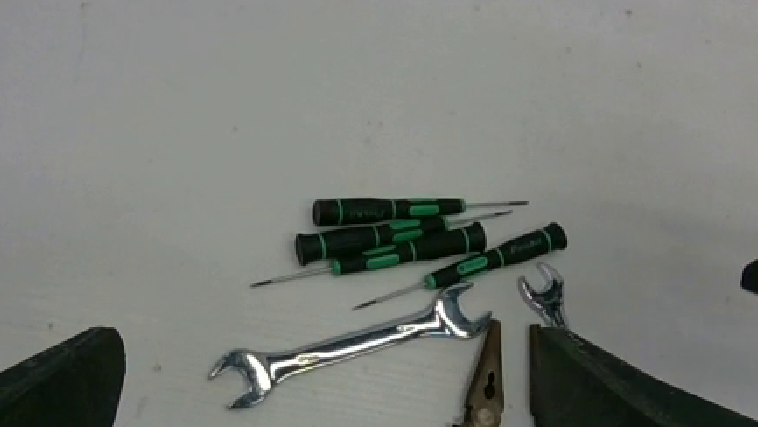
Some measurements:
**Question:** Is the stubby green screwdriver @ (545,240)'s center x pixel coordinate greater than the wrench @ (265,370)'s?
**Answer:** Yes

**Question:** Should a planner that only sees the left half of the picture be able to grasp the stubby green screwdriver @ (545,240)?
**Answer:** No

